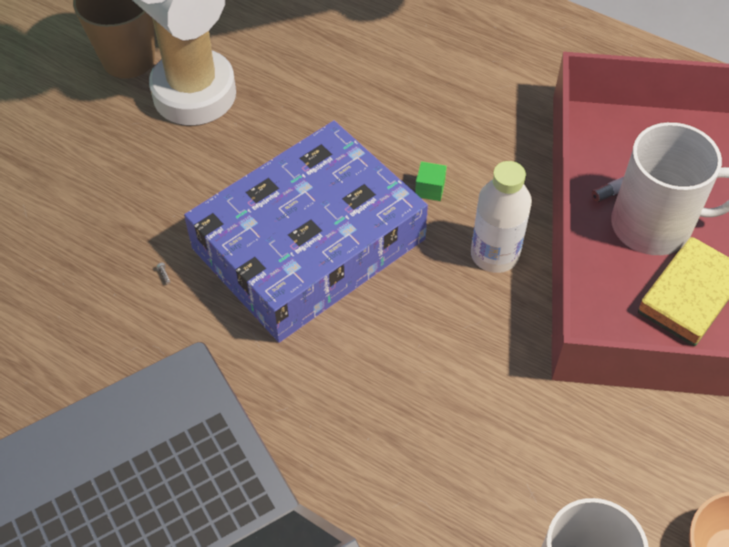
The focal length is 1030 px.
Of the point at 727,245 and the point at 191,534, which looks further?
the point at 727,245

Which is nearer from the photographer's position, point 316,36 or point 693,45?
point 316,36

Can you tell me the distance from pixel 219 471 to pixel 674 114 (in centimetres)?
67.0

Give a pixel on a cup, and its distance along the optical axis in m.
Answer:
(118, 41), 1.185 m

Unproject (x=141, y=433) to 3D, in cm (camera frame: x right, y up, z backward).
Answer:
(-21.0, -15.1, -97.6)

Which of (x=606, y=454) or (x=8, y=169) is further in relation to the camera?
(x=8, y=169)

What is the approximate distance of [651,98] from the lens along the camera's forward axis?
1.206 meters

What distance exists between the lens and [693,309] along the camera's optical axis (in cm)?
103.3

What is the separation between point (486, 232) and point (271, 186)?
0.748 feet

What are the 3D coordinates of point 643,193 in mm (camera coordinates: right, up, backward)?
(279, 80, -1034)

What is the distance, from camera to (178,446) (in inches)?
38.11

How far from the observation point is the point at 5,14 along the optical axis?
1.311m

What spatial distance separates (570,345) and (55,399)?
19.66 inches

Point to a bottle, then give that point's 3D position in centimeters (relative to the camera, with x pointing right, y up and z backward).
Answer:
(501, 219), at (13.5, 5.3, -101.4)

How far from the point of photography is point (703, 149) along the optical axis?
3.456ft

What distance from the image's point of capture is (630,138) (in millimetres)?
1190

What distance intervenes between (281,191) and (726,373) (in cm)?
47.4

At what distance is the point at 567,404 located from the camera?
3.300 feet

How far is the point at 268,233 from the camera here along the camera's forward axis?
41.05 inches
